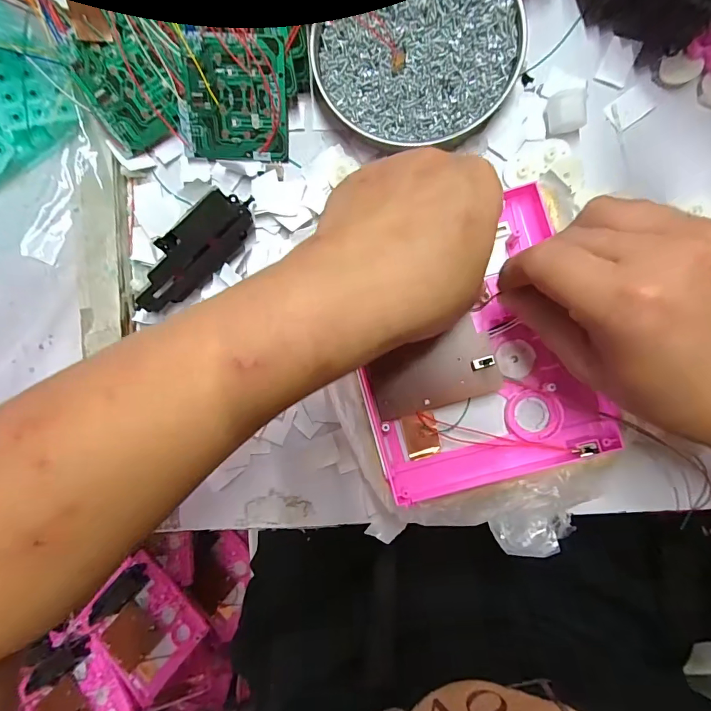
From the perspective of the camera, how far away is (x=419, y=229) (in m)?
0.15

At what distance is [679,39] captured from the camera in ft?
0.84

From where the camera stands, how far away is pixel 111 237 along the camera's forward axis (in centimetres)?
29.6

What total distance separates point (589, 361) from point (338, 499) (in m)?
0.19

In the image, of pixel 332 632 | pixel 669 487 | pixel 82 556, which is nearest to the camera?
pixel 82 556

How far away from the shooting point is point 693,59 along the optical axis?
0.877ft

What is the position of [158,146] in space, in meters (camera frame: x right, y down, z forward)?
(-0.145, -0.154, 0.304)

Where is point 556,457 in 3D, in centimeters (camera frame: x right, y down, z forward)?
(11.8, 6.0, 24.3)

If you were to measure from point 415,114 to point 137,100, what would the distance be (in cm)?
19.2

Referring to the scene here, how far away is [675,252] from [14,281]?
39.3cm

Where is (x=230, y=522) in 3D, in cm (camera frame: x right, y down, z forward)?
(-9.0, 12.0, 29.8)

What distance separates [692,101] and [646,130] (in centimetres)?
3.3

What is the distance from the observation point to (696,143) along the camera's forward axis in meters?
0.28

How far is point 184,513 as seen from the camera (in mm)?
301

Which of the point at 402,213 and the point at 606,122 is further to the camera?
the point at 606,122

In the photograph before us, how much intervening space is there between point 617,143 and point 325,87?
0.660 ft

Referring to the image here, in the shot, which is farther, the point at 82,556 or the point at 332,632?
the point at 332,632

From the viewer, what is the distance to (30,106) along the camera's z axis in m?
0.28

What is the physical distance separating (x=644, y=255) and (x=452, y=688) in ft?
0.71

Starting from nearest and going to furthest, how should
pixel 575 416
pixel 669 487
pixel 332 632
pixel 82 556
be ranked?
pixel 82 556 → pixel 575 416 → pixel 669 487 → pixel 332 632

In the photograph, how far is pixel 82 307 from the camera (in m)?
0.30

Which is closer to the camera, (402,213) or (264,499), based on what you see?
(402,213)

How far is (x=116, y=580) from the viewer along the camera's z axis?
63.0cm
